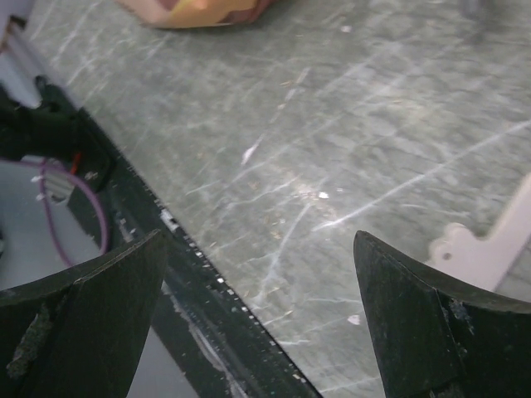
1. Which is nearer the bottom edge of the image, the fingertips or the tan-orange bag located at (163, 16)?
The fingertips
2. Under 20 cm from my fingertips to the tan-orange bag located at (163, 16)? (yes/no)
No
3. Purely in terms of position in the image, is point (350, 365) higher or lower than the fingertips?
Lower
